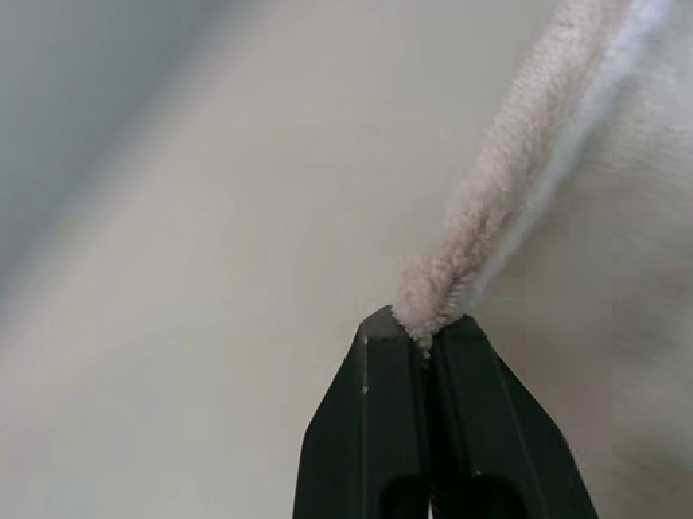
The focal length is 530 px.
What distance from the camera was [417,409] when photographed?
0.066 m

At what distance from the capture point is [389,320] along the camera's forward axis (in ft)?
0.270

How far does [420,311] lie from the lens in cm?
8.4

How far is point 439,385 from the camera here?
0.073m

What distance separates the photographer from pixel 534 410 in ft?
0.223

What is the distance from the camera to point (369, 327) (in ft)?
0.263

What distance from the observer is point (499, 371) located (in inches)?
2.82

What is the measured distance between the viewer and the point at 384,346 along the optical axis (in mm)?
75

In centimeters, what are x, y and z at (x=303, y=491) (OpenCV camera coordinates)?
(-0.5, 2.7, 6.1)

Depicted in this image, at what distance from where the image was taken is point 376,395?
0.067 m
